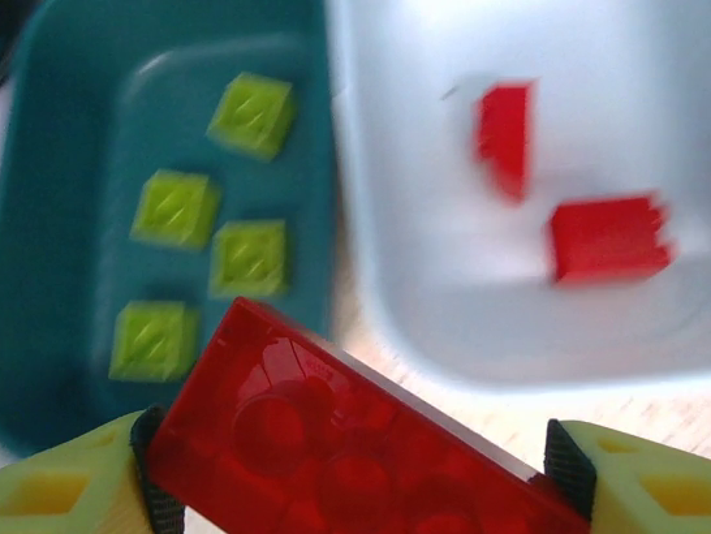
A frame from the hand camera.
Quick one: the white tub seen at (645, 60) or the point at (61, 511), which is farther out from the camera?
the white tub seen at (645, 60)
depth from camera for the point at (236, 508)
7.5 cm
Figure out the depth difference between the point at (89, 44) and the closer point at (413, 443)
20.6 cm
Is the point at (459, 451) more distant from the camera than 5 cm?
yes
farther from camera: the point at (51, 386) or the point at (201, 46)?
the point at (201, 46)
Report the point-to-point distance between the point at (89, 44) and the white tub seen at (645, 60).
29.3 cm
